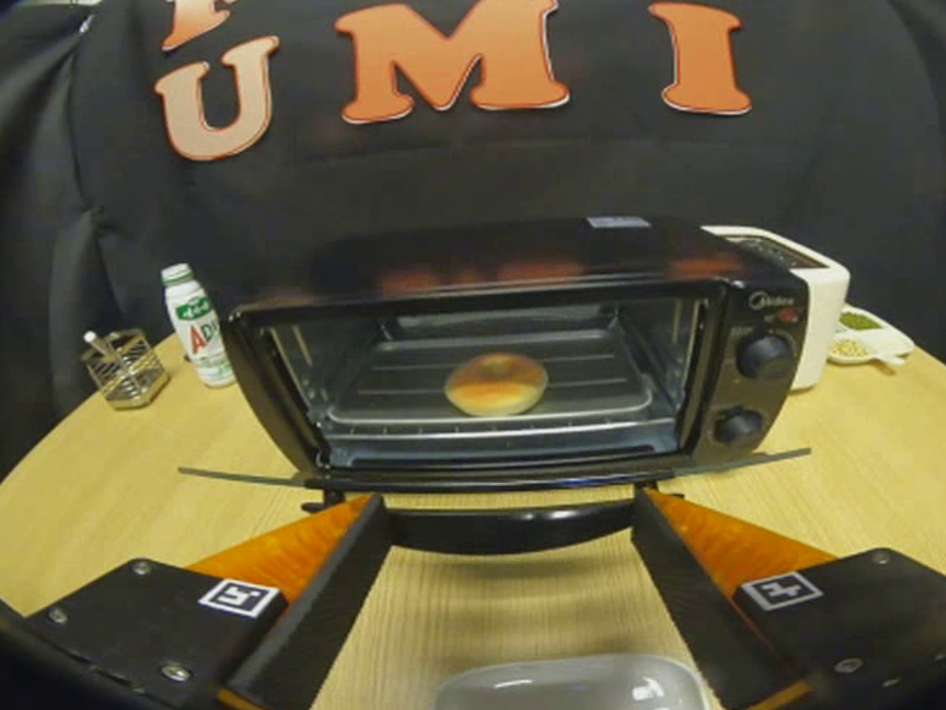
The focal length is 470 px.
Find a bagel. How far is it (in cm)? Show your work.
Location: (501, 381)
Endpoints: (446, 384), (546, 384)
Span in pixels = 546 - 446 = 100 px
Physical span: about 7.0 cm
Depth = focal length * physical span / span in pixels = 470 * 7.0 / 100 = 32.9 cm
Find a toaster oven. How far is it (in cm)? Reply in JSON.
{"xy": [635, 318], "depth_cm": 41.4}
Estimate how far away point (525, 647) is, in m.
0.21
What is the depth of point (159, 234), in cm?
87.2
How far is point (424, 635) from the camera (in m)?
0.22
